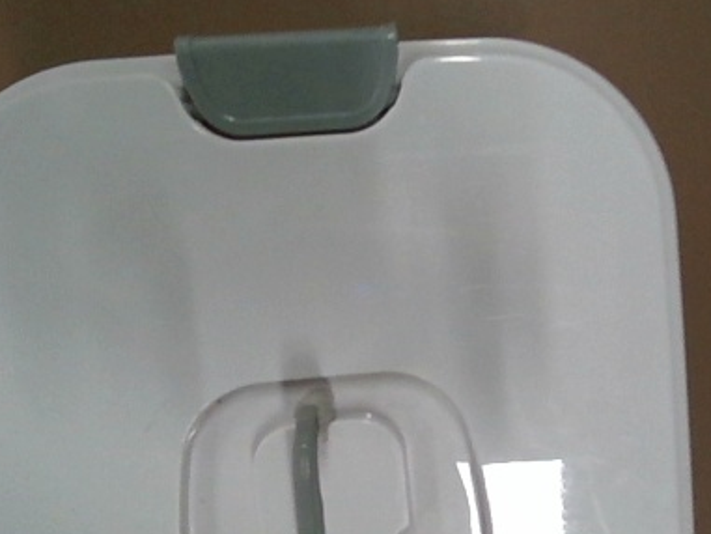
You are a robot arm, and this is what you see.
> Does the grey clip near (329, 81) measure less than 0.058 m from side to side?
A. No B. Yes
B
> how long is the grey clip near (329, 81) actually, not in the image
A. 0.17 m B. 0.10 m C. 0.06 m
C
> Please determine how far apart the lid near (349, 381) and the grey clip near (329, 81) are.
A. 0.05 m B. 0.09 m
B
